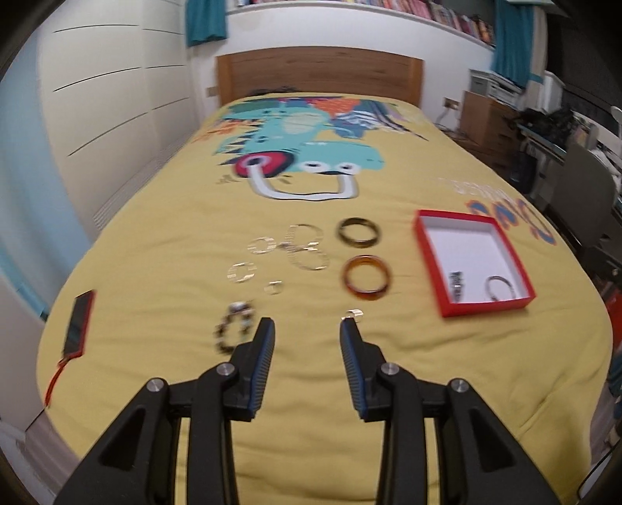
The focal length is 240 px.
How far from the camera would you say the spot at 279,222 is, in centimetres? 44.8
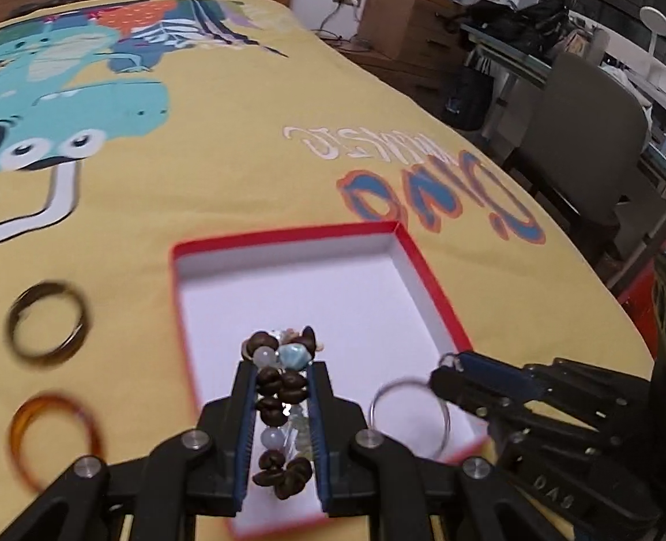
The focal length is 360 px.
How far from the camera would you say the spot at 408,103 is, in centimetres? 77.0
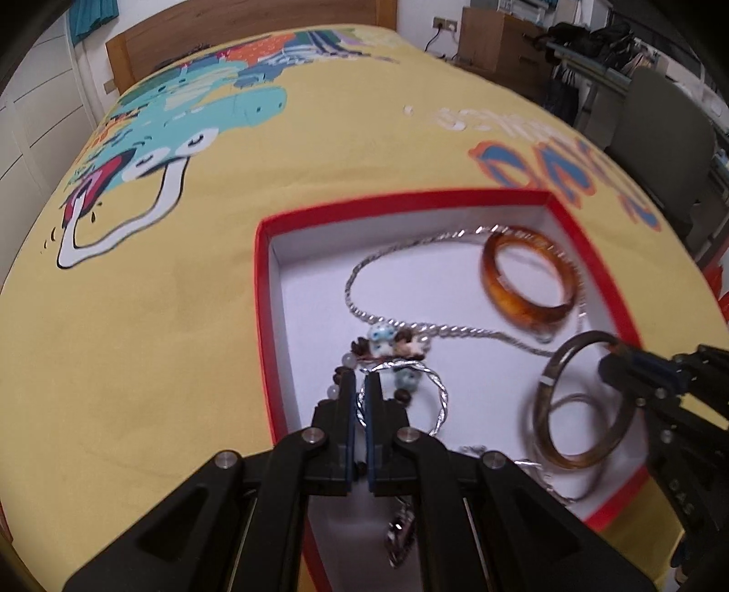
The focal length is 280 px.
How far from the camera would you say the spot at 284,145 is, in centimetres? 24.5
